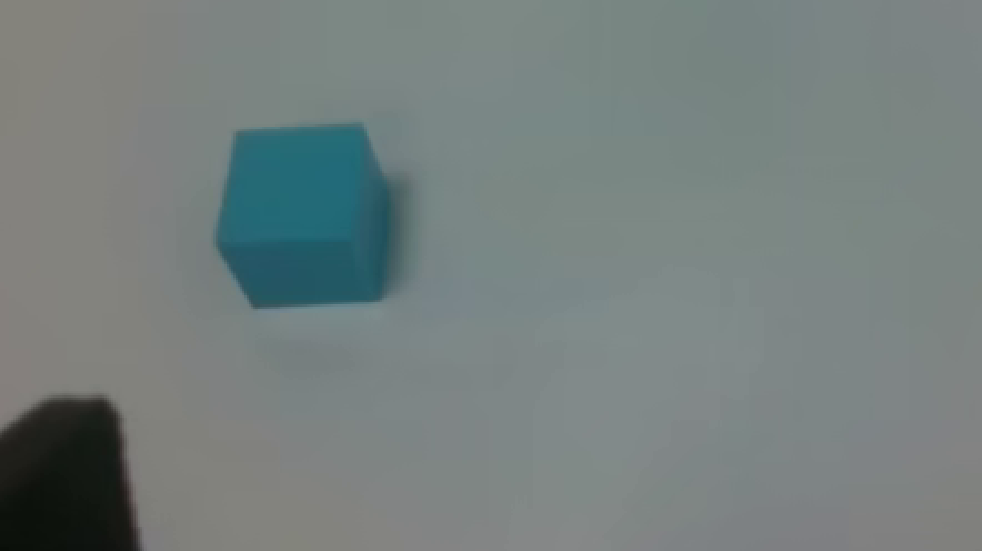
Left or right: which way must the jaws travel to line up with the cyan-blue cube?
Measured against the claw, the cyan-blue cube lies left.
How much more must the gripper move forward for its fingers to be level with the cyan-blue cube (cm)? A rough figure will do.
The remaining forward travel before the fingers are even with the cyan-blue cube is 25 cm.
